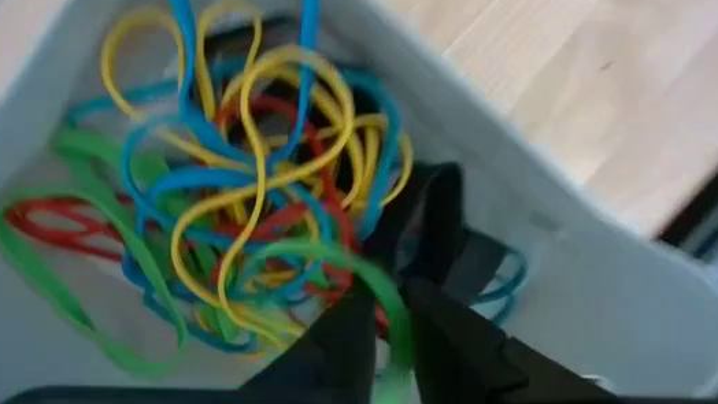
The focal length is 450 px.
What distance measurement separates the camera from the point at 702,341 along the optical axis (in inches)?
4.83

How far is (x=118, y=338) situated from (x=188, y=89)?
86 millimetres

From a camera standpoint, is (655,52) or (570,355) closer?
(570,355)

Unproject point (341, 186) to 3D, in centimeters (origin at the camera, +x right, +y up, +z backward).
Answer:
(-0.6, 0.5, -14.7)

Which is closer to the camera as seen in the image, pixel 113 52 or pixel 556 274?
pixel 113 52

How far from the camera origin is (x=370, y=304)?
0.087 m

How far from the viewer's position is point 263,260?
0.480ft

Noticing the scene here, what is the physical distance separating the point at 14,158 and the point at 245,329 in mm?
94

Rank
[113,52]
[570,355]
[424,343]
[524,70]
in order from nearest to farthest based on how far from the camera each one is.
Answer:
1. [424,343]
2. [113,52]
3. [570,355]
4. [524,70]

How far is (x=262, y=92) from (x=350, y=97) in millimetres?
27

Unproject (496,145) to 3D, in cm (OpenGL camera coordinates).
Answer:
(4.4, 1.8, -14.5)

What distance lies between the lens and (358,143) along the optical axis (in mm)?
143

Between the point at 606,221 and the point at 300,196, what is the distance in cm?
8.9

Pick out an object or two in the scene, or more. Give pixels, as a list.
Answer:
- green rubber band (366, 273)

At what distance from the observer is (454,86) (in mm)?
126

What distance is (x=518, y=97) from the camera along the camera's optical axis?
181mm

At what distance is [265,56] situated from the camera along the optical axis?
13.2cm

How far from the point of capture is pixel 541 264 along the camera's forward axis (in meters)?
0.187
